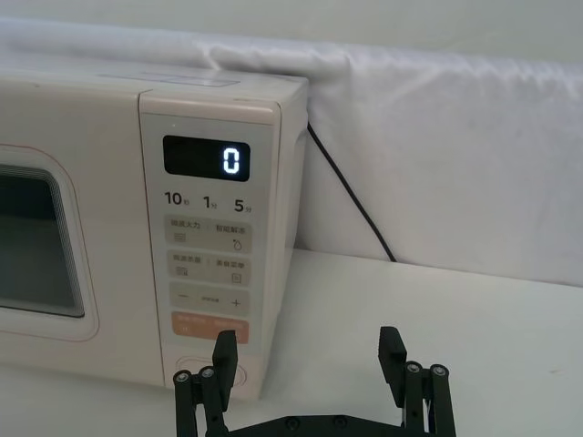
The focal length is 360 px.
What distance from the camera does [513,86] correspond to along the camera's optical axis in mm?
430

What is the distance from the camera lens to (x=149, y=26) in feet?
1.872

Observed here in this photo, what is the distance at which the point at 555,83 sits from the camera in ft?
1.378

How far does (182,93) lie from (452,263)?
0.486 m

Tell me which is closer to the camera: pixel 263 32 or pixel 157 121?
pixel 157 121

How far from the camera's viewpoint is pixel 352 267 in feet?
1.795

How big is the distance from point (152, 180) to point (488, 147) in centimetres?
42.8

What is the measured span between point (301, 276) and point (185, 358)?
246 millimetres

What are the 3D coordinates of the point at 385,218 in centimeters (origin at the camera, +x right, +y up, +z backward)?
(14.3, 0.3, -54.1)

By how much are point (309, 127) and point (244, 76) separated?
0.393ft

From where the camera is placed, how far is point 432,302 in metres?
0.482

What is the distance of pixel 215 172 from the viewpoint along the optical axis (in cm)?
22.1

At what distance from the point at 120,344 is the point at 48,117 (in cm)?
18.2

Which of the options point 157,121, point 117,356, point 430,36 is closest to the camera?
point 157,121

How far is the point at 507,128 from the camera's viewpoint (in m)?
0.453

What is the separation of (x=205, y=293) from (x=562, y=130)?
470 millimetres

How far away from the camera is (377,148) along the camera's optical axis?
494 millimetres

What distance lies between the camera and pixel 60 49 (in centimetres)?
48.5

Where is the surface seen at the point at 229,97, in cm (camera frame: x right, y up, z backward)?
(-3.6, 7.2, -21.0)

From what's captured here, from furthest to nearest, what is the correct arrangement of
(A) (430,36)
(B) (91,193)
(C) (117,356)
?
(A) (430,36)
(C) (117,356)
(B) (91,193)

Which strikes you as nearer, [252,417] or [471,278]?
[252,417]

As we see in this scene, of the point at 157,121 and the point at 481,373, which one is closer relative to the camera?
the point at 157,121

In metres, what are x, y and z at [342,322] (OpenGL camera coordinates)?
(0.061, -0.122, -0.431)
